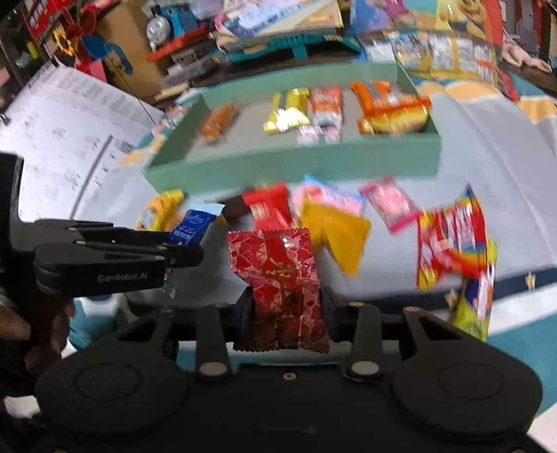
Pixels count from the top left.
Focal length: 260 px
In this picture, how far from the camera is the point at (222, 199)?
Options: 31.3cm | 15.4cm
Answer: 31.3cm
How far from the point at (169, 33) is the point at (472, 262)?
Options: 142.4cm | 86.5cm
Answer: 86.5cm
What's the distance to the point at (472, 262) from the camera position?
Options: 7.1cm | 10.8cm | 16.3cm
Answer: 16.3cm
Looking at this photo, what's the depth of the point at (412, 428)?
Options: 3.5cm | 1.6cm
Answer: 3.5cm
Judging from the image, how far is the point at (272, 312) from the point at (222, 199)?
Options: 21.5cm | 11.0cm | 2.9cm | 5.7cm
Answer: 21.5cm
Quick one: the point at (308, 16) or the point at (272, 312), which is farther out from the camera?
Options: the point at (308, 16) | the point at (272, 312)
Answer: the point at (308, 16)
